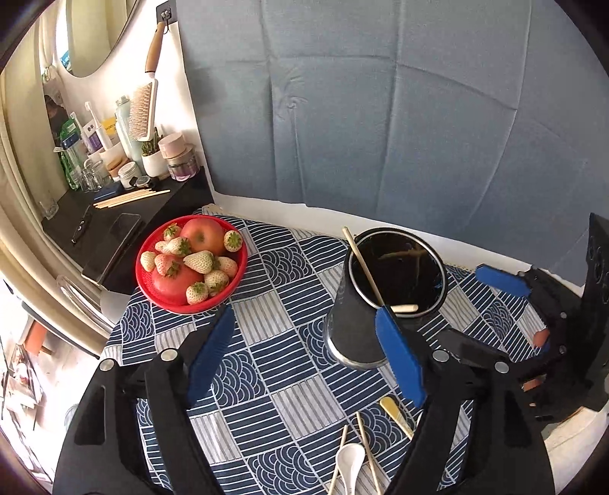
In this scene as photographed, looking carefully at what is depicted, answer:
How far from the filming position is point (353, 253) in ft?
0.712

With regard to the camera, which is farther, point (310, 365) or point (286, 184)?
point (286, 184)

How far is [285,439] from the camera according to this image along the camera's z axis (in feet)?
0.733

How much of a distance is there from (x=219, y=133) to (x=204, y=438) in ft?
1.733

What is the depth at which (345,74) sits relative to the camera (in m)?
0.270

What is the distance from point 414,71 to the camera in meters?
0.232

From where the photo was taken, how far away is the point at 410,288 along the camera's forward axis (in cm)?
25.5

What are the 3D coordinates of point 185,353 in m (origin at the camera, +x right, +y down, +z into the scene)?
(-0.046, 0.041, 0.076)

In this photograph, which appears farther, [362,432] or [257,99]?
[257,99]

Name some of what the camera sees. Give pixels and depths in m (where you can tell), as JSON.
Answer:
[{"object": "thin wooden chopstick", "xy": [364, 267], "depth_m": 0.215}, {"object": "tall black cylindrical holder", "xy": [356, 323], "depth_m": 0.210}, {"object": "white ceramic spoon", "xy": [352, 463]}, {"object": "counter", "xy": [274, 343], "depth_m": 0.313}]

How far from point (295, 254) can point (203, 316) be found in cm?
19.2

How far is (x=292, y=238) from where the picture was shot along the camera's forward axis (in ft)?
1.440

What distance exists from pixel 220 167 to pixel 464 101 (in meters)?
0.492

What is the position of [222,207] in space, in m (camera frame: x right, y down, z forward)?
(-0.209, -0.102, 0.570)

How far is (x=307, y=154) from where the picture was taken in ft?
1.311

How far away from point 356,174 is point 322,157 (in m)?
0.068

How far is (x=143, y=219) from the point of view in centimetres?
38.8

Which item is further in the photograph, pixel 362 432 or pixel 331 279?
pixel 331 279
